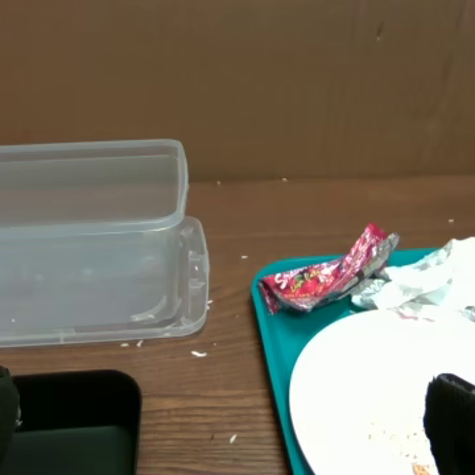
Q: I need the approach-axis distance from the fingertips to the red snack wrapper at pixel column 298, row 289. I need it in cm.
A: I'd say 23.8 cm.
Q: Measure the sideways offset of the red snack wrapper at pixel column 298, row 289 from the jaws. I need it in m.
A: Probably 0.065 m to the right.
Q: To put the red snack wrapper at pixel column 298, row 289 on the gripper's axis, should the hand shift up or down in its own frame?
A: It's down in the gripper's frame.
